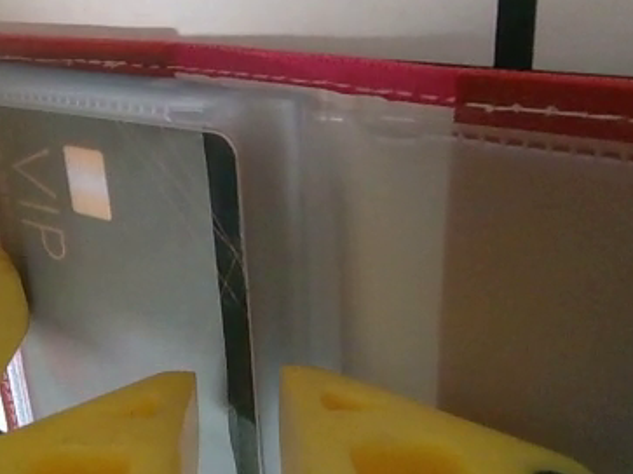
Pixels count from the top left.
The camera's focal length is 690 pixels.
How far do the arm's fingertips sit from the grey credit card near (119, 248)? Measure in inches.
1.1
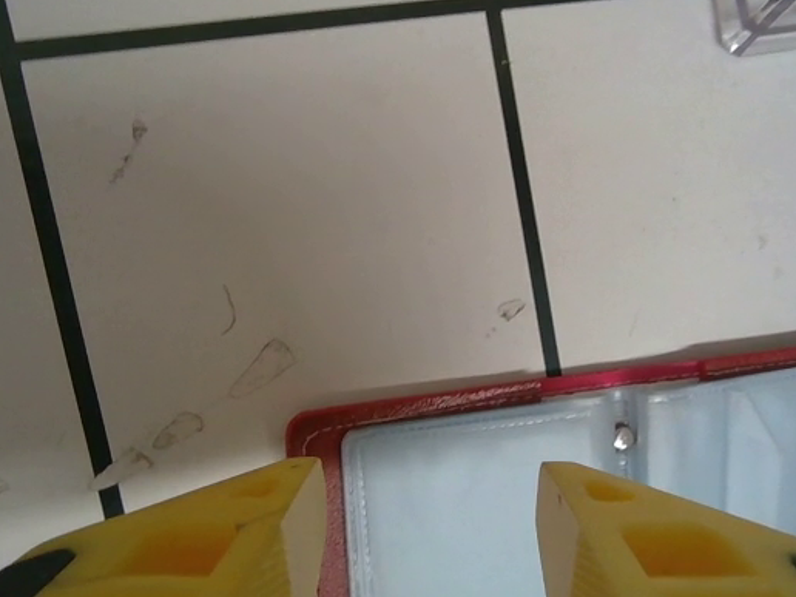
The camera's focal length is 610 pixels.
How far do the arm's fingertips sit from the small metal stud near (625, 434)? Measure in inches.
2.8
